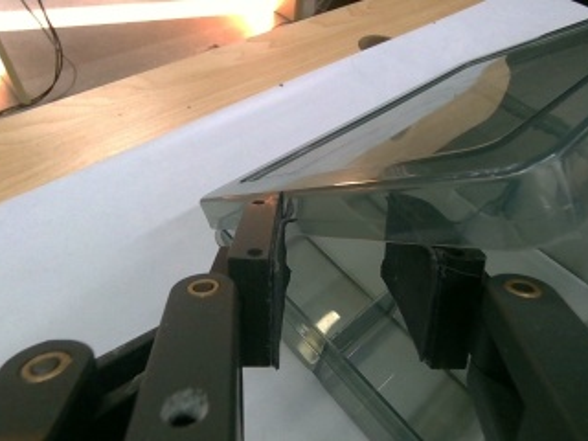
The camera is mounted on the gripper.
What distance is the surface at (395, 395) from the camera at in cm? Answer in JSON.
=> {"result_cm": 16.6}
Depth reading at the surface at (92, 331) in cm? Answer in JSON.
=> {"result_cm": 17.3}
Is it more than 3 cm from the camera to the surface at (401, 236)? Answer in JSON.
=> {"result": true}
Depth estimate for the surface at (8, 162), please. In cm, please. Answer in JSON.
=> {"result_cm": 25.5}
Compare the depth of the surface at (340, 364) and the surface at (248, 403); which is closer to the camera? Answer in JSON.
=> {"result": "surface at (340, 364)"}
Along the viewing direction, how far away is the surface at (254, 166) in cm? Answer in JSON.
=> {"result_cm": 24.5}
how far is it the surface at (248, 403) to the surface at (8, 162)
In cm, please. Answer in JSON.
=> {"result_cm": 22.0}
